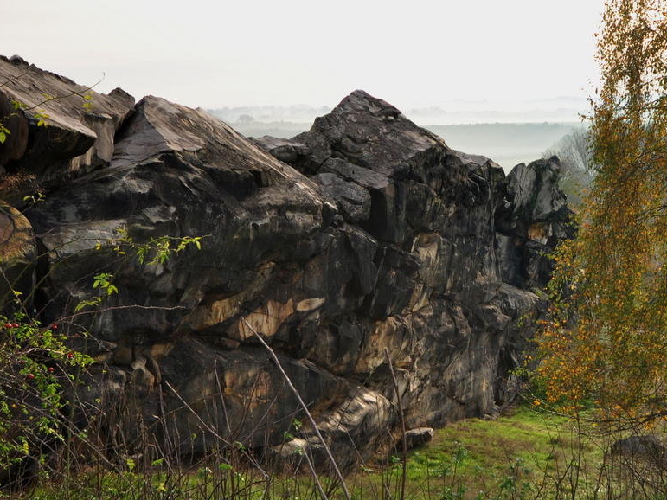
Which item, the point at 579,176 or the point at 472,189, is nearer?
the point at 472,189

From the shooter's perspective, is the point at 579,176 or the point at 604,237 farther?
the point at 579,176

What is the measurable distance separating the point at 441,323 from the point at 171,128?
425 inches

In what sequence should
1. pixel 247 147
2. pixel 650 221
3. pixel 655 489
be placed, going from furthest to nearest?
1. pixel 247 147
2. pixel 650 221
3. pixel 655 489

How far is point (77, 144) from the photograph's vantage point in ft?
38.1

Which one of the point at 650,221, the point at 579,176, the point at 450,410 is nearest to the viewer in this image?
the point at 650,221

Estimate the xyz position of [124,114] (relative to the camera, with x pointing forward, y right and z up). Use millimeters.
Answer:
(13660, -3649, 2391)

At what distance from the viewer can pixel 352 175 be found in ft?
59.9

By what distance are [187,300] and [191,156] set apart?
259cm

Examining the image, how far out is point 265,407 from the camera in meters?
14.7

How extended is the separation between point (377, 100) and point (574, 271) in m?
8.99

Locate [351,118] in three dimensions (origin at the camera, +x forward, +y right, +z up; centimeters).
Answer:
(1947, 57, 349)

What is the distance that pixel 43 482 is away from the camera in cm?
520

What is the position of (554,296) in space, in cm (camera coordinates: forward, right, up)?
(1482, 481, -100)

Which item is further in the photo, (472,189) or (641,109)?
(472,189)

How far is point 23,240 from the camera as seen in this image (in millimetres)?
10407

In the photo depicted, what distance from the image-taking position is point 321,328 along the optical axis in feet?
55.5

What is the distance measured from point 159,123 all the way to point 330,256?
4753 millimetres

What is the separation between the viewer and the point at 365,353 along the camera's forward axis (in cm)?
1810

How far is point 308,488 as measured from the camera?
8.12 meters

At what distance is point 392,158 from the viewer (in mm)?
18903

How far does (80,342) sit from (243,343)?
3.84 metres

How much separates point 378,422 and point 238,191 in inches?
286
